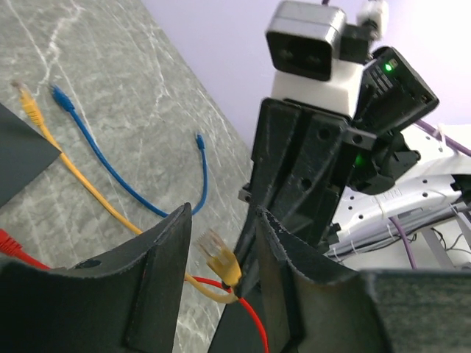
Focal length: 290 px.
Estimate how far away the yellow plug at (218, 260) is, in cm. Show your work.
Real size ≈ 1.5 cm
Endpoints: (210, 267), (230, 251)
Size in pixels = √((230 - 210)² + (267 - 251)²) = 26 px
Distance from the camera = focal length × real size / size in pixels = 290 × 1.5 / 26 = 16.7 cm
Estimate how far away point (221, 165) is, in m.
0.61
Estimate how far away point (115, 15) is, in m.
0.57
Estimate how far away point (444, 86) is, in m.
0.61
